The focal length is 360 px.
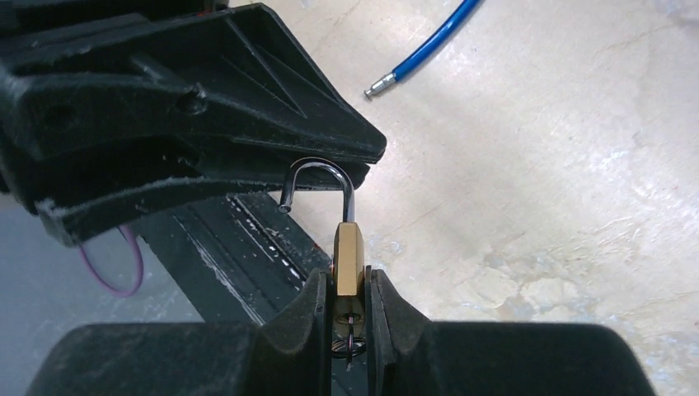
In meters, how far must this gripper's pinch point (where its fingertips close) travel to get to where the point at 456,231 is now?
0.198

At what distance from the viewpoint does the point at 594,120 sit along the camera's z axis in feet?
0.983

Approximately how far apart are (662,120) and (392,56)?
0.235 meters

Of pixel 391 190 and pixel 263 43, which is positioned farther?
pixel 391 190

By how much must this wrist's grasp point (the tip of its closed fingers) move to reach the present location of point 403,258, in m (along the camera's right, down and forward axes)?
(0.046, 0.026, 0.186)

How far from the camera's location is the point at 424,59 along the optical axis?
0.343 meters

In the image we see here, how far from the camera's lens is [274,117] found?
5.06 inches

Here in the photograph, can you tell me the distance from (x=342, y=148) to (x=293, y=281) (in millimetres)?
244

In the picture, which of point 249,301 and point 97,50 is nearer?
point 97,50

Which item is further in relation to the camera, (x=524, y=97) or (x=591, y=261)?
(x=524, y=97)

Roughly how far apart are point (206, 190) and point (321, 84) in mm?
66

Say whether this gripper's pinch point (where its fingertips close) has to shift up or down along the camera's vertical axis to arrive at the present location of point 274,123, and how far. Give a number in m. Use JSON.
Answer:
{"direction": "up", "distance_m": 0.055}

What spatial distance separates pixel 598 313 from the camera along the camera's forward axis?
28.8 cm

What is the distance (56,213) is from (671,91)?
40.2 cm

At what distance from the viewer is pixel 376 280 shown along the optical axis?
0.384 ft

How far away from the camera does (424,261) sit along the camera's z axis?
12.94 inches

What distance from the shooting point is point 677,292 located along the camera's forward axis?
0.274m

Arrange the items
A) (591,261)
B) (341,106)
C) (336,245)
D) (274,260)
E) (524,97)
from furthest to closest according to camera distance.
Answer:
(274,260), (524,97), (591,261), (341,106), (336,245)

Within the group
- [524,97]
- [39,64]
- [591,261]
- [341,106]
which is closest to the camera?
[39,64]

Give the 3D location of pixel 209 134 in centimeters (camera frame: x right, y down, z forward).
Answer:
(-5.0, -2.3, 12.2)

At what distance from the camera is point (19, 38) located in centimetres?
9.7

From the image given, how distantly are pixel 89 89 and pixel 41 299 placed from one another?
50.8 cm

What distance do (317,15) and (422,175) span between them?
20.7 centimetres

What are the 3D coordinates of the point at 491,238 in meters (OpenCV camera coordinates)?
(0.119, 0.032, 0.315)

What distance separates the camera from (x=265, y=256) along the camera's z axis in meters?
0.370

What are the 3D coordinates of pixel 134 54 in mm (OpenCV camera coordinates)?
(-68, -45, 108)

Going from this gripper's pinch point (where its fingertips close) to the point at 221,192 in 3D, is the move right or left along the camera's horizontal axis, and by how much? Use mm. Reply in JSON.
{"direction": "left", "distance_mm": 54}
